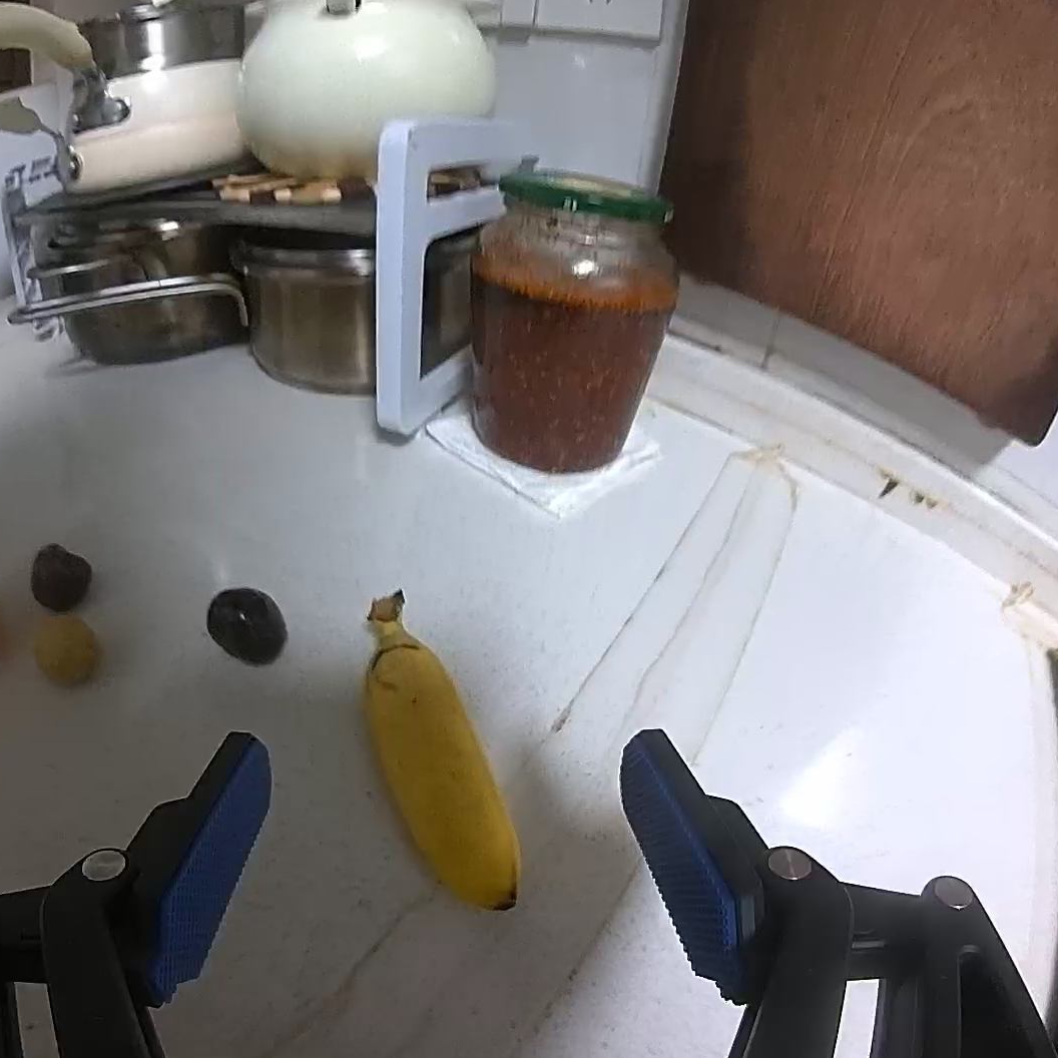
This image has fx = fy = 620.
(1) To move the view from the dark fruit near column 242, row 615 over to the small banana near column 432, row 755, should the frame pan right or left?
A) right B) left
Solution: A
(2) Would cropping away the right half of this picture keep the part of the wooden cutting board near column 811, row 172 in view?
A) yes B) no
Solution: B
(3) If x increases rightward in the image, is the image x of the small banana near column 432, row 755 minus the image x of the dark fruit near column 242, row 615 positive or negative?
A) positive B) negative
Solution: A
